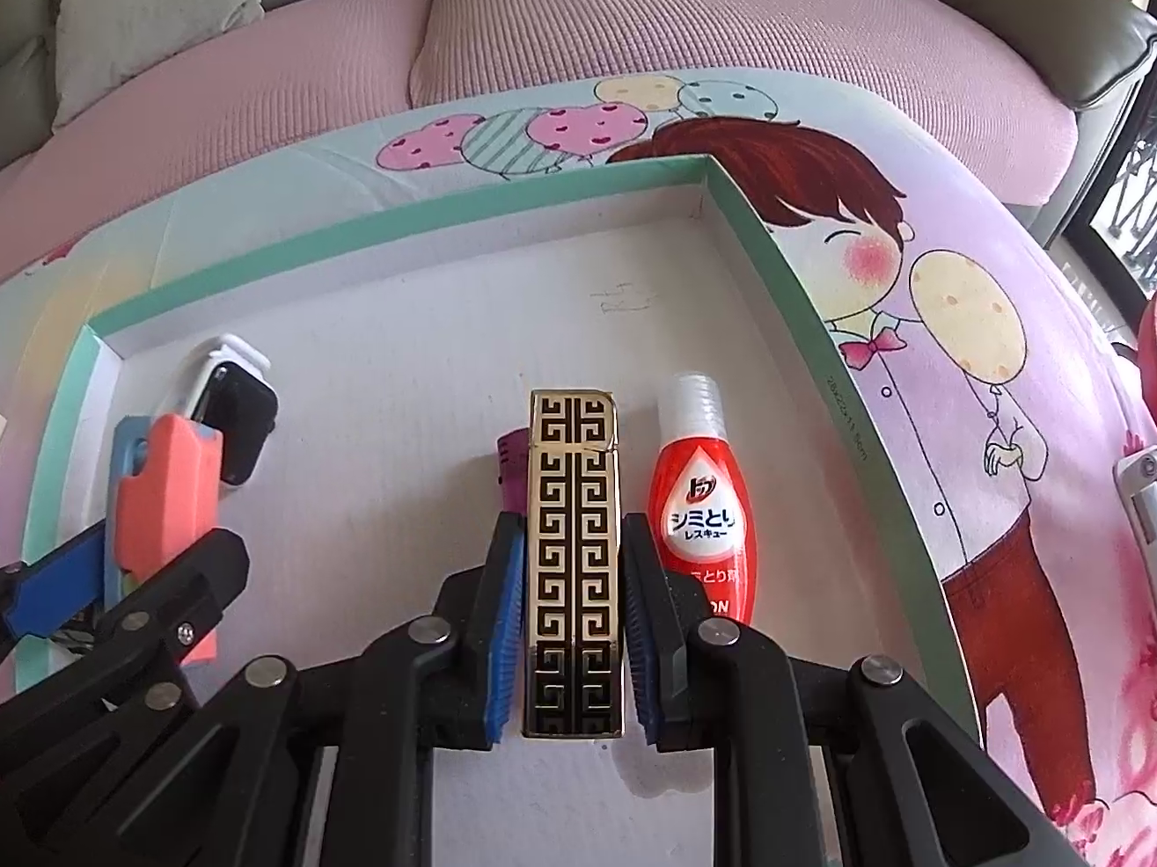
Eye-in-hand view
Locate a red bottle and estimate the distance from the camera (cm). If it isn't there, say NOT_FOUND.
(702,523), 13 centimeters

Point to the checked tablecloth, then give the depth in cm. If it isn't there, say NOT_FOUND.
NOT_FOUND

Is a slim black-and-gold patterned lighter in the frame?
Yes

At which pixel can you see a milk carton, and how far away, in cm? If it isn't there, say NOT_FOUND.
NOT_FOUND

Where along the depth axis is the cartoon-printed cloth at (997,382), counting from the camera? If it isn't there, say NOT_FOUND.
About 15 centimeters

